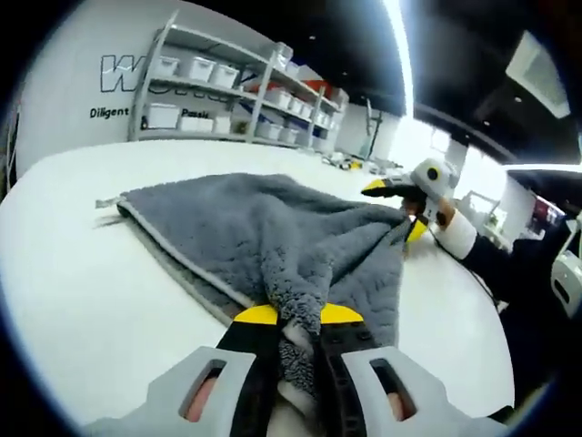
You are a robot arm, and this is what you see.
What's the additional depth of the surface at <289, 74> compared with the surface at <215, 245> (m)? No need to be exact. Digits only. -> 2.3
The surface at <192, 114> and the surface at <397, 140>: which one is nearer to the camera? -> surface at <192, 114>
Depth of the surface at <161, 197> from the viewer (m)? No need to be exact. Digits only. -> 0.2
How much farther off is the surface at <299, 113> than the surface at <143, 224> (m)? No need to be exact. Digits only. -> 3.0
